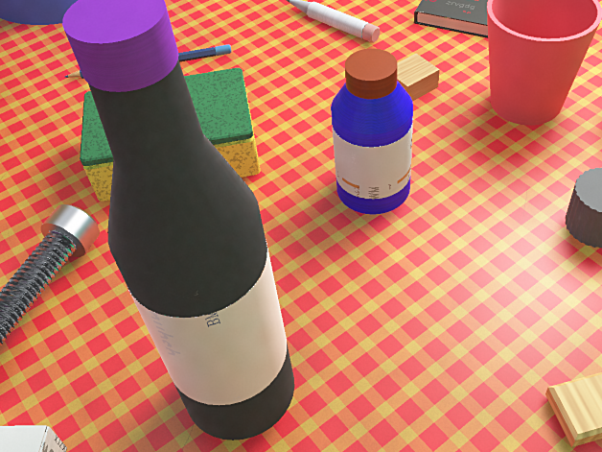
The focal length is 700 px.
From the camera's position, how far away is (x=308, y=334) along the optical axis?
40.1cm

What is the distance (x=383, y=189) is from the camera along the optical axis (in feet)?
1.438

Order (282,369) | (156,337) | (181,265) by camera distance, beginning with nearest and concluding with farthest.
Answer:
(181,265) → (156,337) → (282,369)

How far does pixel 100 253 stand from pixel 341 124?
0.177 m

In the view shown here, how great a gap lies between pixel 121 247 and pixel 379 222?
22.2cm

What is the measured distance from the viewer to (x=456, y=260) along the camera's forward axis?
42.5 cm

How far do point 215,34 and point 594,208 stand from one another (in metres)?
0.354

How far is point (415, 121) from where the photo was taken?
51.1 cm

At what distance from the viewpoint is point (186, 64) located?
580 millimetres

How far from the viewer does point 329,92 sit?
0.541 metres

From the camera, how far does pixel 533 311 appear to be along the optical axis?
39.6 centimetres

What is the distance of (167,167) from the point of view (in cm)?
23.6

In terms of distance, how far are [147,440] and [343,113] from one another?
0.210 m

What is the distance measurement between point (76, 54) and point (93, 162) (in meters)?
0.257

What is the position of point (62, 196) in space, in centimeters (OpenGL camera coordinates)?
(-16.4, 2.0, -49.2)

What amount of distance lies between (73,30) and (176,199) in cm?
6.5

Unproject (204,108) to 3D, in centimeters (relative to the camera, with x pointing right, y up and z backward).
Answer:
(-6.5, 7.9, -47.7)

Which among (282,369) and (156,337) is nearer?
(156,337)

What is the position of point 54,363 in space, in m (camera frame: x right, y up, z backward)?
(-0.140, -0.078, -0.405)

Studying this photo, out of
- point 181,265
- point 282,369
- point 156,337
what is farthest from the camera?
point 282,369

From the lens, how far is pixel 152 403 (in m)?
0.382

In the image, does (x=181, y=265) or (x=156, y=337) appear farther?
(x=156, y=337)
